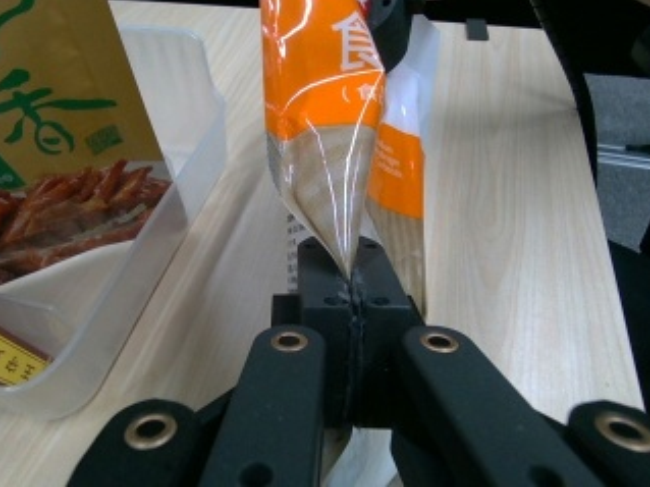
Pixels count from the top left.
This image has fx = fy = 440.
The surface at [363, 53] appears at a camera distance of 4.3 in.
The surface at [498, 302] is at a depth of 10.0 in.
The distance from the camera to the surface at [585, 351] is 9.2 in.
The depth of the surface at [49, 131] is 6.5 in.
